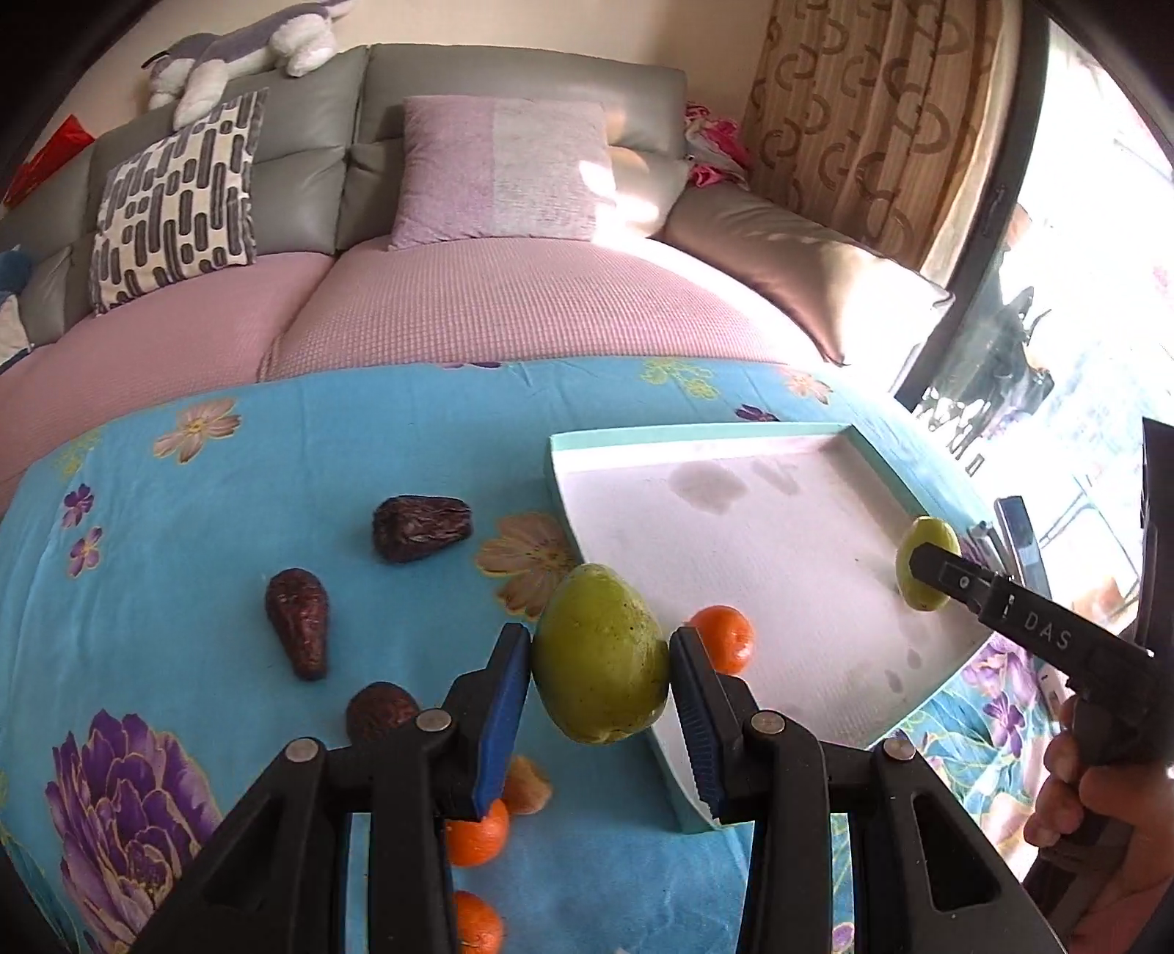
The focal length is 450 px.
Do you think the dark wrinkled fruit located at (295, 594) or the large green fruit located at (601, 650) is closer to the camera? The large green fruit, it seems.
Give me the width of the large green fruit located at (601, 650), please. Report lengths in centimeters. About 3.5 centimeters, judging by the image.
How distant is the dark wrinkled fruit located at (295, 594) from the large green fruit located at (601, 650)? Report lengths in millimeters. Looks like 158 millimeters.
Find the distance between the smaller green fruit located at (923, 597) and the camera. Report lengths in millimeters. I'd estimate 179 millimeters.
